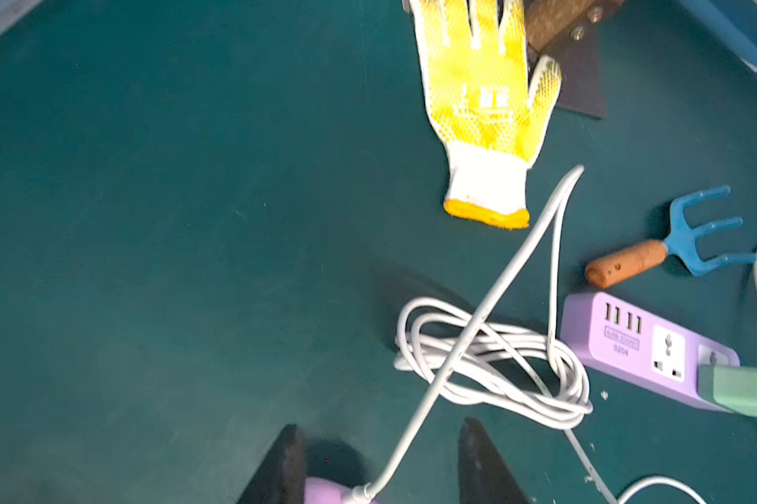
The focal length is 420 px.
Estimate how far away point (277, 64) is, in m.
0.31
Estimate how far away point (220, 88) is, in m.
0.29
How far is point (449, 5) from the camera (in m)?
0.36
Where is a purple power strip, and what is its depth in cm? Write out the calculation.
Position in the image: (624, 341)
Edge pixels: (634, 383), (659, 317)
Span in the image = √((659 - 634)² + (383 - 317)²) = 71 px
True span ≈ 5.2 cm
Depth = focal length × true span / span in the image = 420 × 5.2 / 71 = 30.8 cm
